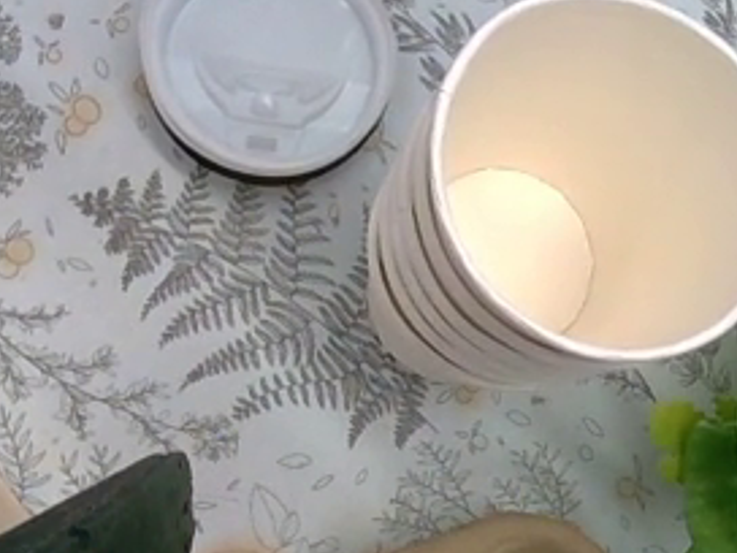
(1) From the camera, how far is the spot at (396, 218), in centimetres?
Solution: 27.9
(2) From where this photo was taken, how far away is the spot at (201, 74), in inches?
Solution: 15.9
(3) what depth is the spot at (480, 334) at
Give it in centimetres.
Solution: 26.2
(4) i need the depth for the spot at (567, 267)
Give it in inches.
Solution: 13.3
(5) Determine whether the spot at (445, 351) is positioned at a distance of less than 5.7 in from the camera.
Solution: no
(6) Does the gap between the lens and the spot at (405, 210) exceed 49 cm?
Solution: no
